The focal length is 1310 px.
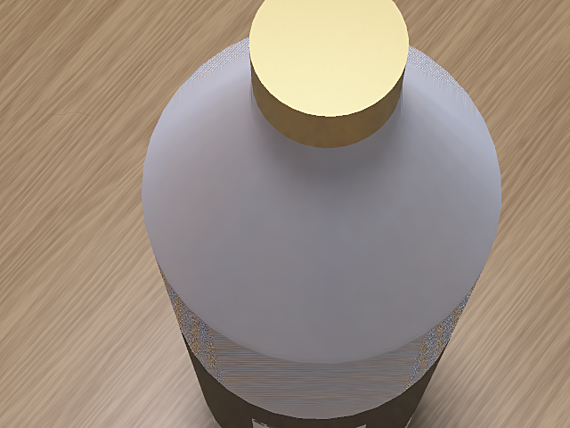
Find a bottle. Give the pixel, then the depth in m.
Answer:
[320,217], 0.275 m

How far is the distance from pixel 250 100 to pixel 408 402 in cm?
17.6

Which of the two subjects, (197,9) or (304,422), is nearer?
(304,422)

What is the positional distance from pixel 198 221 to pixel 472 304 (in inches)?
10.84

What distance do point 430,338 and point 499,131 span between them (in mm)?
266

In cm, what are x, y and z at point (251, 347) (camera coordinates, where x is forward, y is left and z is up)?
(30.8, 0.8, -3.1)

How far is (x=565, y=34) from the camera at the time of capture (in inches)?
23.24

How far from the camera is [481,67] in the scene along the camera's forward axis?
0.585m

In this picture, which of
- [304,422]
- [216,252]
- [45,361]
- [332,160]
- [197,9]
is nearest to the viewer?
[332,160]

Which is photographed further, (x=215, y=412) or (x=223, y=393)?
(x=215, y=412)

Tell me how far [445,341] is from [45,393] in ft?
0.758

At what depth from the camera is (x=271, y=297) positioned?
0.967 ft

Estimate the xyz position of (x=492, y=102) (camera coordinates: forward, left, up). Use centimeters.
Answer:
(58.0, -9.2, 4.9)

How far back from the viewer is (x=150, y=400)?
53.9 cm

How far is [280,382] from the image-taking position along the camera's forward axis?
13.22 inches

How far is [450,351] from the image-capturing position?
0.544 m

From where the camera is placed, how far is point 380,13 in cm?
24.8

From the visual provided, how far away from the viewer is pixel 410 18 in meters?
0.593
